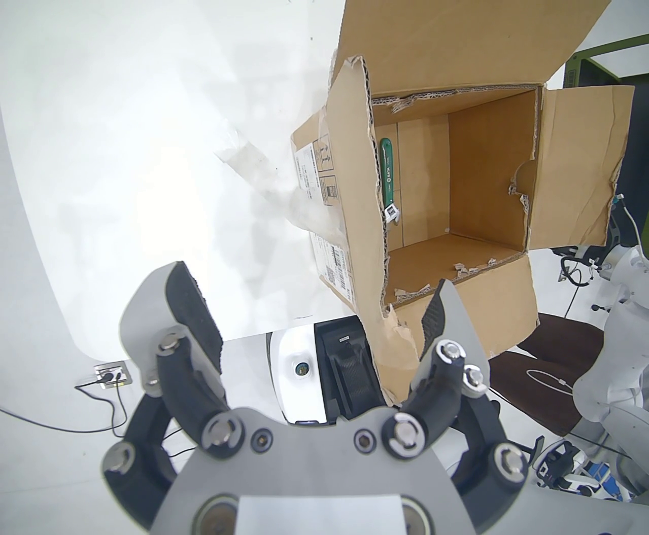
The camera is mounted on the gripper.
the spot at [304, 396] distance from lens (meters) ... 0.851
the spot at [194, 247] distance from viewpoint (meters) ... 0.356
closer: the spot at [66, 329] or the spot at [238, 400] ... spot at [66, 329]
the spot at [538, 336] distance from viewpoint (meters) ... 0.917
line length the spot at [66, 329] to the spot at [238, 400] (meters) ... 0.774
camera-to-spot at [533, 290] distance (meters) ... 0.377
